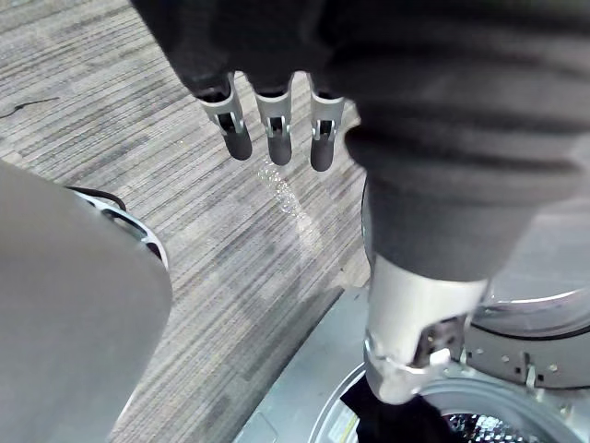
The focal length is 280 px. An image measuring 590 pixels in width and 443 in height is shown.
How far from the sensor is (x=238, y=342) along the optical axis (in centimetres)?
61.5

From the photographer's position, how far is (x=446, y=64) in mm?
67

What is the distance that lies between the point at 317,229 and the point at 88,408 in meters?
0.617

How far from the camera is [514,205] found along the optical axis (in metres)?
0.078

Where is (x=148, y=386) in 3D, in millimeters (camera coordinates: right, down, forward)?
(-286, 292, 523)

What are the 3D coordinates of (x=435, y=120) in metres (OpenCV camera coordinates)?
(0.034, -0.028, 0.072)

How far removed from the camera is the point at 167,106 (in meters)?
0.556

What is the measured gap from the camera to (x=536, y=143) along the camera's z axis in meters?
0.072

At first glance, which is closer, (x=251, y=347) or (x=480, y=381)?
(x=480, y=381)

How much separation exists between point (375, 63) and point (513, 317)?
416mm

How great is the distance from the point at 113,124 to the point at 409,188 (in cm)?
60.1

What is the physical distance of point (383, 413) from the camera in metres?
0.432

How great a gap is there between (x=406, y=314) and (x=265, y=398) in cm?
62.0

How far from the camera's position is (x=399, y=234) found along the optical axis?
99 millimetres

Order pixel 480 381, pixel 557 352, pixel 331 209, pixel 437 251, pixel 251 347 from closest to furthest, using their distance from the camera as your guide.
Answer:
pixel 437 251
pixel 557 352
pixel 480 381
pixel 251 347
pixel 331 209

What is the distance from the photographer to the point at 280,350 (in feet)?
2.195

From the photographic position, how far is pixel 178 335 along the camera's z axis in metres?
0.553

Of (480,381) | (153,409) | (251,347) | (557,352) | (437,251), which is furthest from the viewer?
(251,347)

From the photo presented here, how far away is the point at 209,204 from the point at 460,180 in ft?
1.871

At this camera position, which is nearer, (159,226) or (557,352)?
(557,352)

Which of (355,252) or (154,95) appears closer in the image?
(154,95)

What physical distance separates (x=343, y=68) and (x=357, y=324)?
628mm

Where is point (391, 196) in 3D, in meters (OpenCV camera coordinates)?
(0.029, -0.011, 0.090)
